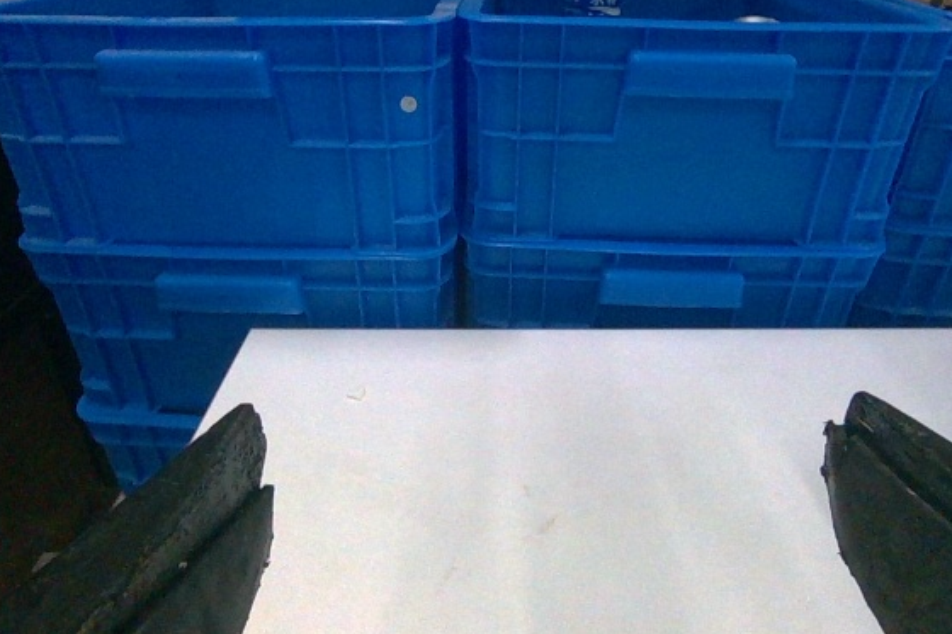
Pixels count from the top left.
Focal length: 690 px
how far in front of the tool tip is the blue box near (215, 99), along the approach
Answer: 347 millimetres
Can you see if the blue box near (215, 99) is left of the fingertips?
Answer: yes
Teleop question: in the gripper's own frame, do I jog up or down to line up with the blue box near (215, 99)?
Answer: down
